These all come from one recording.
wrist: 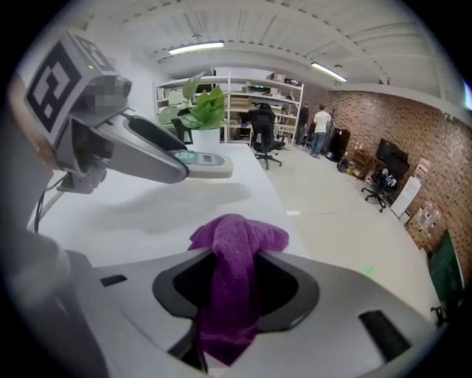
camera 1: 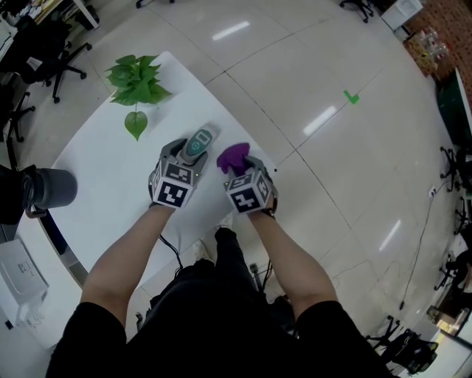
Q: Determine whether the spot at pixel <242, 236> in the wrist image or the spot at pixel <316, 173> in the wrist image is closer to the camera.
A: spot at pixel <242, 236> in the wrist image
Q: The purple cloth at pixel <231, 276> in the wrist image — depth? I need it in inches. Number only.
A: 3.1
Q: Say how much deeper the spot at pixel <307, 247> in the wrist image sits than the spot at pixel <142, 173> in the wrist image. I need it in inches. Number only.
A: 31.2
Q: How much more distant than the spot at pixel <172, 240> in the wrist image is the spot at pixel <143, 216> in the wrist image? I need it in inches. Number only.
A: 0.9
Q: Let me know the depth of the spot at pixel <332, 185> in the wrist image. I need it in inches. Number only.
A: 67.9
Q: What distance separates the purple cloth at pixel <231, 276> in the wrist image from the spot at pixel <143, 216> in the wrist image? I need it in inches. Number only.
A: 6.1
